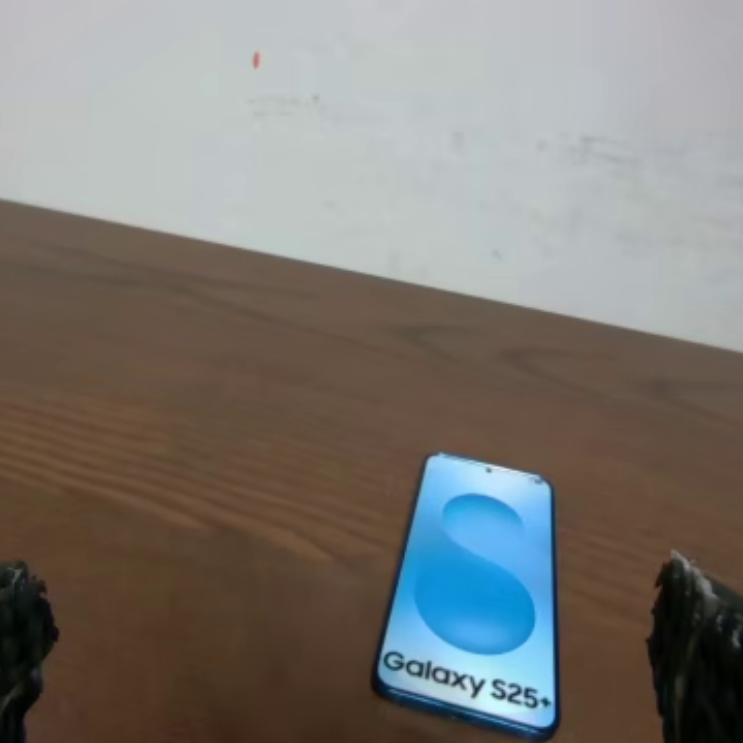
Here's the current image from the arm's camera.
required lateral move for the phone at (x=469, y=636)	right
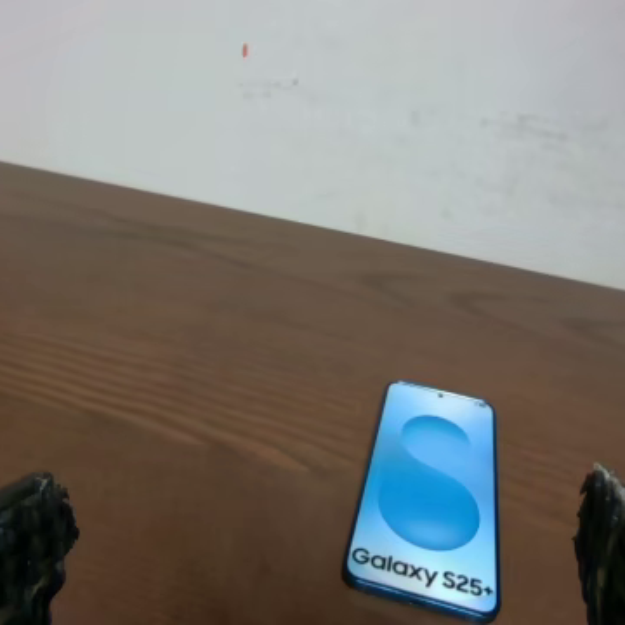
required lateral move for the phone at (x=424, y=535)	right
